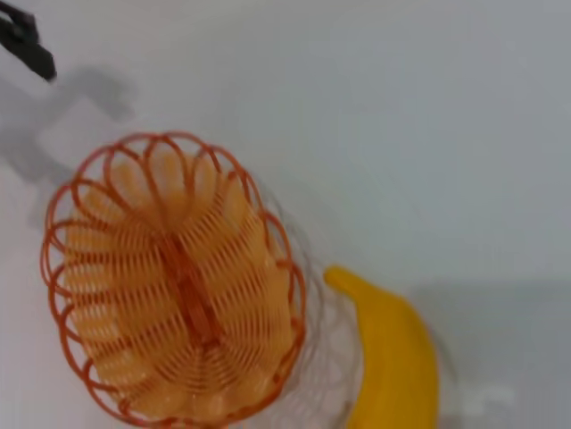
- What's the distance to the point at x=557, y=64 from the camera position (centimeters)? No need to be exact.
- around 38 centimeters
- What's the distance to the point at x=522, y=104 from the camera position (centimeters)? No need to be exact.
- around 37 centimeters
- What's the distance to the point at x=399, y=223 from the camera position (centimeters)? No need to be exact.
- around 34 centimeters
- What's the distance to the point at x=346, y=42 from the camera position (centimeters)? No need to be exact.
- around 42 centimeters
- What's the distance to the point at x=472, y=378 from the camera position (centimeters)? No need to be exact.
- around 29 centimeters
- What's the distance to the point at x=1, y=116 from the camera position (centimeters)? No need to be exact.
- around 43 centimeters
